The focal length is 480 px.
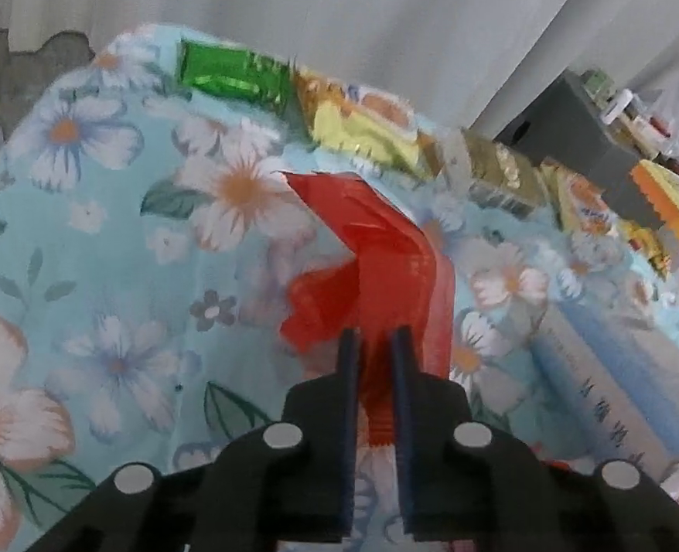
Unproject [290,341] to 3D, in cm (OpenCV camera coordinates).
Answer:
(-1.8, 2.5, 17.8)

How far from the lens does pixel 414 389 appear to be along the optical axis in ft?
0.327

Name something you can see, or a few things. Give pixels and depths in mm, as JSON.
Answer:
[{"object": "green wrapper", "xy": [233, 74], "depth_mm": 266}, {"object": "glossy plastic wrapper", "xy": [383, 267], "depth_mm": 144}, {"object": "light-blue flowered cloth", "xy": [59, 252], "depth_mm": 159}]

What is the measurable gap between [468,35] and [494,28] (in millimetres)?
64

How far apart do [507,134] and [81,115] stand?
1258 millimetres

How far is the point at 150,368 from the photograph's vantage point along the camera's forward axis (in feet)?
0.492

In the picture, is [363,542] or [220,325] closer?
[363,542]

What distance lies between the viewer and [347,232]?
0.154 meters

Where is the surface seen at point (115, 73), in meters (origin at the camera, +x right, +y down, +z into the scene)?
(-0.129, -0.111, 0.232)

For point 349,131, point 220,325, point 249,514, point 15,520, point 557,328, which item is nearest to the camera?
point 249,514

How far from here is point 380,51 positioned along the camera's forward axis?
3.476 ft

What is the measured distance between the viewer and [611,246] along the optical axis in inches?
13.31

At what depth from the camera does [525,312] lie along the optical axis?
25.7 centimetres

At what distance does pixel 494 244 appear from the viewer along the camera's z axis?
0.927ft

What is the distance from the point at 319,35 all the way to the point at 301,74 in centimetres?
82.7

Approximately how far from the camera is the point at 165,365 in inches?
6.03

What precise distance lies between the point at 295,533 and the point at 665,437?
0.143m

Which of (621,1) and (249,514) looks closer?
(249,514)
